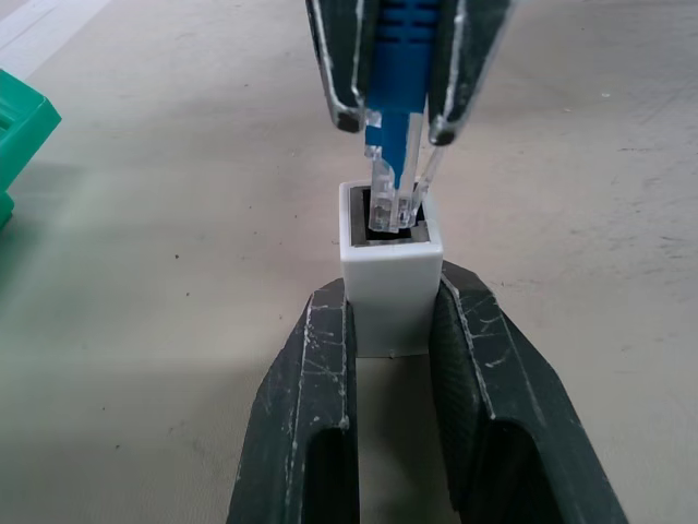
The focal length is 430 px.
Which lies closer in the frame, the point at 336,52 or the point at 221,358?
the point at 336,52

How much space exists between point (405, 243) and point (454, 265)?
0.020 meters

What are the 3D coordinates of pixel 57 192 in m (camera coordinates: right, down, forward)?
(-0.092, -0.022, 0.135)

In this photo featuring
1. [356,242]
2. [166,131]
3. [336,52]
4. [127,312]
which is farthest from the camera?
[166,131]

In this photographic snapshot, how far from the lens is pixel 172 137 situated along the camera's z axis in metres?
0.147

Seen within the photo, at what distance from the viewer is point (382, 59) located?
5.8 centimetres

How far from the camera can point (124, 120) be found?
0.157 m

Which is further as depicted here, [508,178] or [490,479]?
[508,178]

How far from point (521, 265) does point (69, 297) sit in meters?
0.111

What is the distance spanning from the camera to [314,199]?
0.121m

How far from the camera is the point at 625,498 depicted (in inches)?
2.70

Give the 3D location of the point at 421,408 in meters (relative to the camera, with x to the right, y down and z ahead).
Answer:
(0.014, 0.028, 0.083)

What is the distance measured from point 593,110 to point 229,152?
4.53 inches

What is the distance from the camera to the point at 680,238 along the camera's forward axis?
10.1 cm

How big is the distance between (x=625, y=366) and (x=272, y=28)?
0.196 m

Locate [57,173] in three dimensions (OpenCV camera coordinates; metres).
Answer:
(-0.096, -0.030, 0.141)

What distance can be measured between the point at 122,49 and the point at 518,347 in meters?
0.220

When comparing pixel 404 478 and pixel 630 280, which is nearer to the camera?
pixel 404 478

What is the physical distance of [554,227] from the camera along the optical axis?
10.7cm

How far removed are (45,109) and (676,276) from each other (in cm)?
16.8

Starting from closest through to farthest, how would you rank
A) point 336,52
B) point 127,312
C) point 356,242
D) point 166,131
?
point 336,52
point 356,242
point 127,312
point 166,131

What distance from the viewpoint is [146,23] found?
0.219 m

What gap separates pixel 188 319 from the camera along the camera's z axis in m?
0.099
